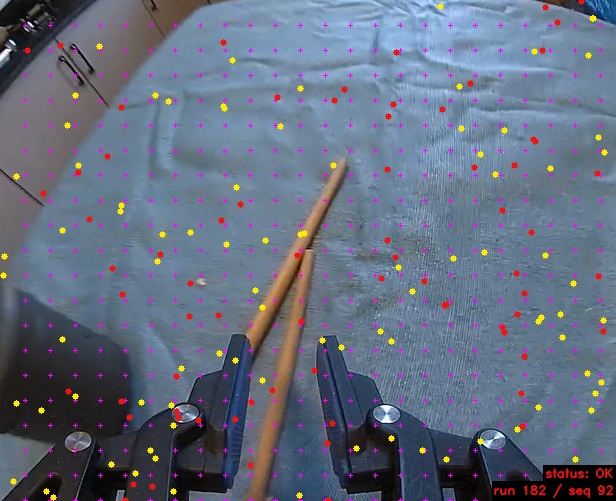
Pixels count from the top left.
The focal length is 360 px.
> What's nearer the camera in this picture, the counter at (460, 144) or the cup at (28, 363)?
the cup
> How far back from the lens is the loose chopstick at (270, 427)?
14.6 centimetres
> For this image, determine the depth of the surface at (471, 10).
27.3 centimetres
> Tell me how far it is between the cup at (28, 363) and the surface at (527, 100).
33.3 centimetres
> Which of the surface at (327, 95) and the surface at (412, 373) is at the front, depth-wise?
the surface at (412, 373)
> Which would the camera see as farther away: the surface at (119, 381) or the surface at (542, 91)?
the surface at (542, 91)
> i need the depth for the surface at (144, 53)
101.9 centimetres
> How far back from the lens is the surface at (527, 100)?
20.5 centimetres
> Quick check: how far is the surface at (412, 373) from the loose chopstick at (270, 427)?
6.9 centimetres
